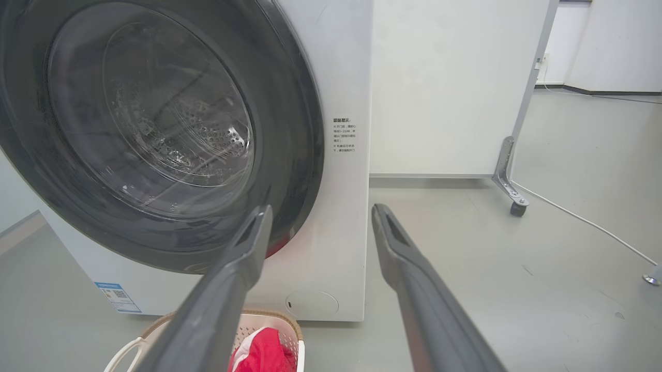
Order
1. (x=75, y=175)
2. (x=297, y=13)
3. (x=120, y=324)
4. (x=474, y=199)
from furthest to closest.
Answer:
(x=474, y=199)
(x=120, y=324)
(x=75, y=175)
(x=297, y=13)

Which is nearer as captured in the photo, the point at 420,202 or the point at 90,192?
the point at 90,192

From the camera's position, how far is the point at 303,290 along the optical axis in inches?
20.79

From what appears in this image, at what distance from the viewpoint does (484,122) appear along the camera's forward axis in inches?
36.98

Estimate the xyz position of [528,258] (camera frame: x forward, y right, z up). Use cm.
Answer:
(76.6, 60.6, -16.6)

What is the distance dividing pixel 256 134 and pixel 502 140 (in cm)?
99.6

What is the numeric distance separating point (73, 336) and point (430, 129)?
4.133ft

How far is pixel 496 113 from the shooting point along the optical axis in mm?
918

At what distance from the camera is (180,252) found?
0.443 m

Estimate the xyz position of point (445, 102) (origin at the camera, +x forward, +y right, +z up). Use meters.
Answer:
(0.924, 0.416, 0.370)

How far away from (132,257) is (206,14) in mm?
414

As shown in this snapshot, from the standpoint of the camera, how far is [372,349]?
1.848ft

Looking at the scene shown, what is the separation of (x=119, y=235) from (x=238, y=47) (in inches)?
15.03

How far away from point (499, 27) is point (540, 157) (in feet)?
3.023

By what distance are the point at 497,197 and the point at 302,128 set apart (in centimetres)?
106.7

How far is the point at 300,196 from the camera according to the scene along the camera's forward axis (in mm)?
363

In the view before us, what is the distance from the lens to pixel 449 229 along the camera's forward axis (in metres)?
0.910

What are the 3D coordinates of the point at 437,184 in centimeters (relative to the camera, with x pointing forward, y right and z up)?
(121.7, 50.9, 9.7)

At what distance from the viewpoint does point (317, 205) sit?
417mm

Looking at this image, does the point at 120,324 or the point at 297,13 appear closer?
the point at 297,13

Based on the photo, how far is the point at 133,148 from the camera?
41.6 cm

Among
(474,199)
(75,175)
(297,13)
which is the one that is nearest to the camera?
(297,13)

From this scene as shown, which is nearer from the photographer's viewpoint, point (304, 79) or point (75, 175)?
point (304, 79)
